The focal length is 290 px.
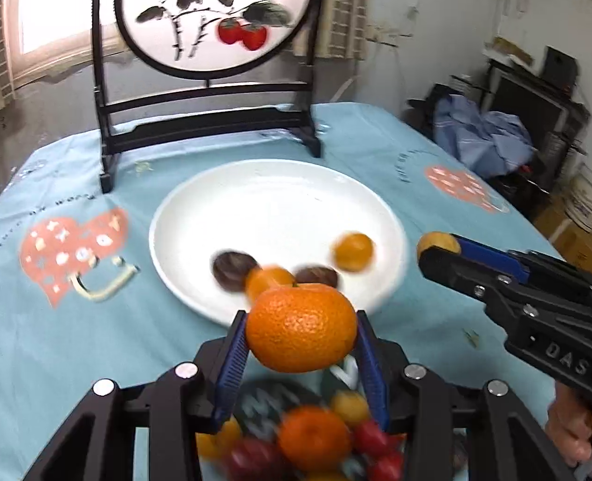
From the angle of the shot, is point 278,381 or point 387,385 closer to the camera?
point 387,385

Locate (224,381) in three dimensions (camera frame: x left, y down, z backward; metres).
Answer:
(0.021, 0.042, -0.076)

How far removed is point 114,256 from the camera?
10.18 inches

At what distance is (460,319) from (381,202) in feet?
0.53

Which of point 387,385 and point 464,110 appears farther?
point 464,110

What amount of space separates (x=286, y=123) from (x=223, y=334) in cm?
39.0

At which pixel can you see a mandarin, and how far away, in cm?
(301, 329), 10.1 cm

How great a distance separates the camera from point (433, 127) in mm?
1052

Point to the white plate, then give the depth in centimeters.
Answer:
(188, 209), 30.6 centimeters

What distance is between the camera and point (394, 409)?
6.5 cm

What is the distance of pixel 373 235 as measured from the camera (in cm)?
31.4

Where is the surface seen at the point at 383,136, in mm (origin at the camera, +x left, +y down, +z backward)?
(-179, -215, -543)

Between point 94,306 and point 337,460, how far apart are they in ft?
0.78

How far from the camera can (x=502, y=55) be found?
2.917 feet

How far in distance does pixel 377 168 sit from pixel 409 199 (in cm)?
9.0

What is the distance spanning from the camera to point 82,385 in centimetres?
15.9

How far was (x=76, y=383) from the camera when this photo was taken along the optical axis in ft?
0.52

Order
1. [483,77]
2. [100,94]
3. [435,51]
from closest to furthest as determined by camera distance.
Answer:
[100,94] → [435,51] → [483,77]

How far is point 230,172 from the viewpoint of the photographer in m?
0.35
